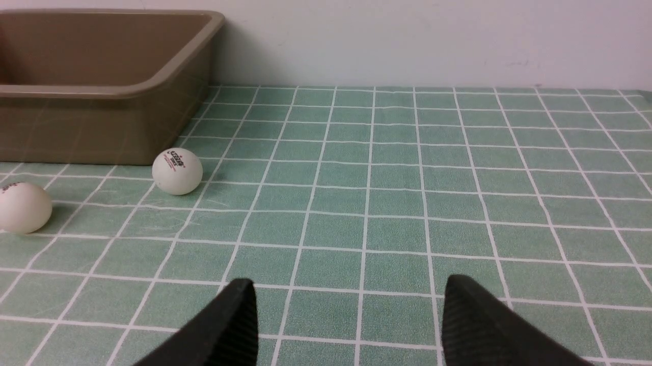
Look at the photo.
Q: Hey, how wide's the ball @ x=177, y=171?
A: 0.039 m.
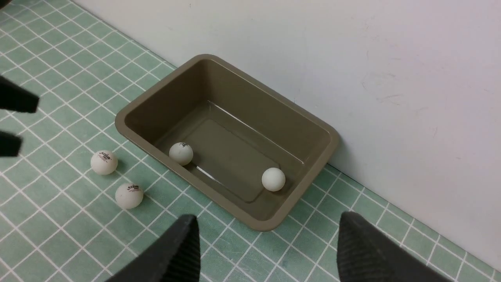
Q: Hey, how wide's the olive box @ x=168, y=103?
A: 0.305 m.
